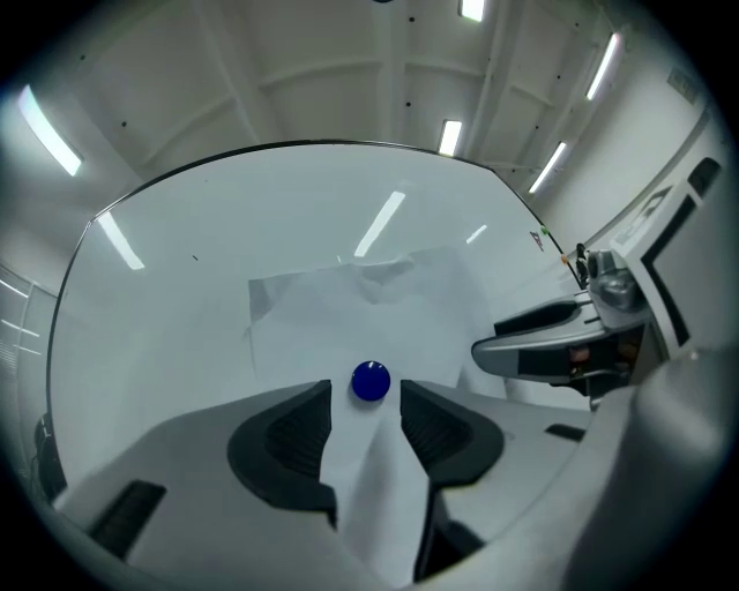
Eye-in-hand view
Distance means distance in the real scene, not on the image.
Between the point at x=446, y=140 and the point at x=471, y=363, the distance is 217.1 centimeters.
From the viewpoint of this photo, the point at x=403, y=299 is 16.5 centimeters away.
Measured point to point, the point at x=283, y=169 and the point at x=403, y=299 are 26.9 centimeters apart.
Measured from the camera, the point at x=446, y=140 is 135.2 centimeters away.
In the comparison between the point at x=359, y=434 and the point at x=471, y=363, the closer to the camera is the point at x=359, y=434.
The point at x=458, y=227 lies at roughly 23.9 centimeters from the camera.
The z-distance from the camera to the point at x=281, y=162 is 23.1 centimeters.
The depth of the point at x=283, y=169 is 22.2 centimeters.
